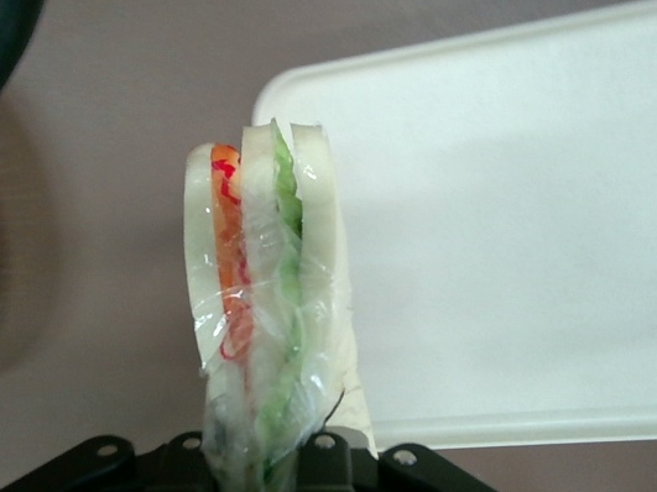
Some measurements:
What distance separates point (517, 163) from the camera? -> about 0.289 metres
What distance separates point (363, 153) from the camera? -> about 0.298 metres
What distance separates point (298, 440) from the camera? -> about 0.112 metres
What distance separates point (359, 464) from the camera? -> about 0.114 metres
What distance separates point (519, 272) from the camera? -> about 0.307 metres
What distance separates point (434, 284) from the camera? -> about 0.316 metres
